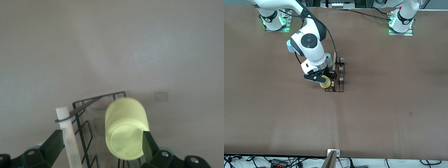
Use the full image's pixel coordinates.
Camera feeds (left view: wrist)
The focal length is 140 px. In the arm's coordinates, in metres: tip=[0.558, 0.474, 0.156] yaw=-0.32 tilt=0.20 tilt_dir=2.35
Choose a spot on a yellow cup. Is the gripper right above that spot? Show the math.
Yellow cup: at (125, 130)
Going straight down, the gripper lands at: (105, 131)
Offset right in the image ≈ 0.025 m
Offset up in the image ≈ 0.005 m
Image right, in the arm's axes = (cos(yaw), sin(yaw)) = (cos(-0.32), sin(-0.32)) = (0.949, -0.315)
Image up, in the arm's axes = (-sin(yaw), cos(yaw)) = (0.315, 0.949)
Move = offset right * image right + offset up * image up = 0.025 * (0.949, -0.315) + 0.005 * (0.315, 0.949) = (0.025, -0.003) m
Target = tip + move = (0.558, 0.474) + (0.025, -0.003) = (0.583, 0.471) m
Length of the move = sqrt(0.025^2 + (-0.003)^2) = 0.025 m
Lined up (within 0.02 m)? 0.025 >= 0.02, so no
